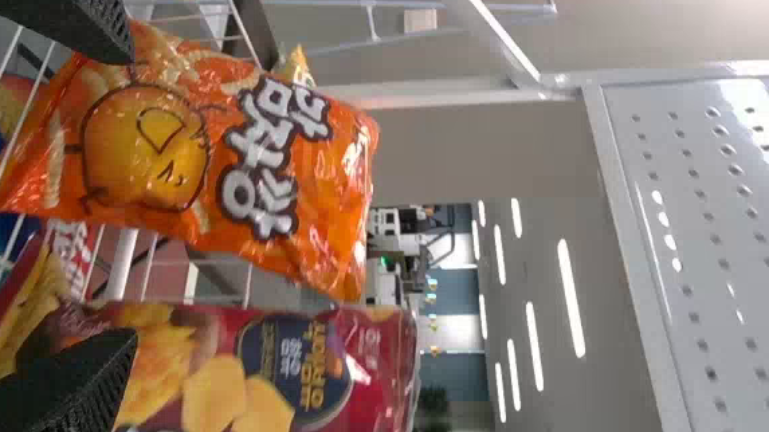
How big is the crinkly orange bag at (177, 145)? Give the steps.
Actual size ≈ 21.5 cm
Edge pixels: (32, 107), (371, 196)
Size in the image = √((371 - 32)² + (196 - 107)²) = 350 px
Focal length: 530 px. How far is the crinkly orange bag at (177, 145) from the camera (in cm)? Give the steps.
Distance from the camera = focal length · actual size / size in the image = 530 · 21.5 / 350 = 32.6 cm
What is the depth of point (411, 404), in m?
0.323
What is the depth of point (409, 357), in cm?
33.1
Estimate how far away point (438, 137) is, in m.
1.928
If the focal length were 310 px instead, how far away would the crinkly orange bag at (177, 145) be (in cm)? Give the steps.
Distance from the camera = focal length · actual size / size in the image = 310 · 21.5 / 350 = 19.0 cm
